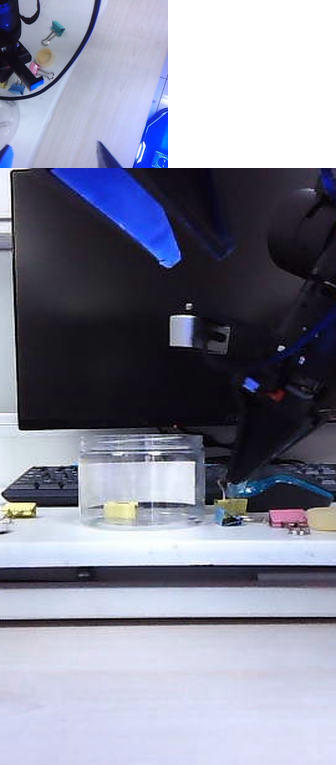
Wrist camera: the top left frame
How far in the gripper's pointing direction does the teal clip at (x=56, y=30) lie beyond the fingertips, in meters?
0.25 m
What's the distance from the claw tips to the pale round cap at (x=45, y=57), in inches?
9 in
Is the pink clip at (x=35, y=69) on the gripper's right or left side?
left
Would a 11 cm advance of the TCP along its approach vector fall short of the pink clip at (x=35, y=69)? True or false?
true
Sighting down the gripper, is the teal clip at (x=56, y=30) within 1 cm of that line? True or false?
false
